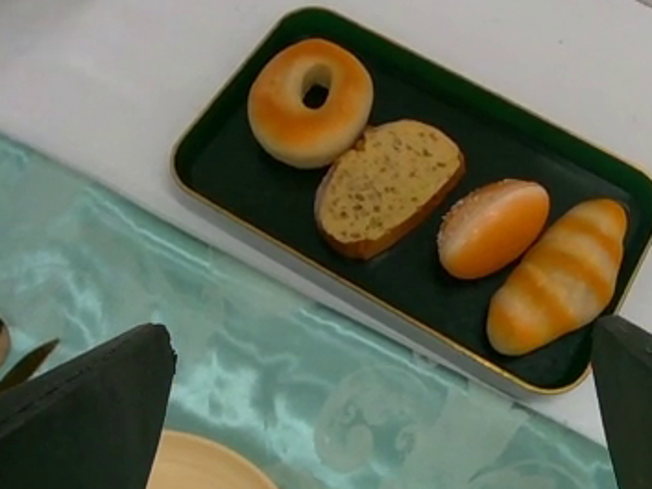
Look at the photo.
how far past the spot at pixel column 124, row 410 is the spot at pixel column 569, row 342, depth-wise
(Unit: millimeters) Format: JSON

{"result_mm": 328}

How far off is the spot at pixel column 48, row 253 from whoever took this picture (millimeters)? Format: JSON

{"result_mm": 502}

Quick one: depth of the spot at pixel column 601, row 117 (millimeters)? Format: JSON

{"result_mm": 531}

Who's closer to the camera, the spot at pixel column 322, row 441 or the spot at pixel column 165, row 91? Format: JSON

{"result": "spot at pixel column 322, row 441"}

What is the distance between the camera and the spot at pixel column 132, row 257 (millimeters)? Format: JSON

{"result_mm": 496}

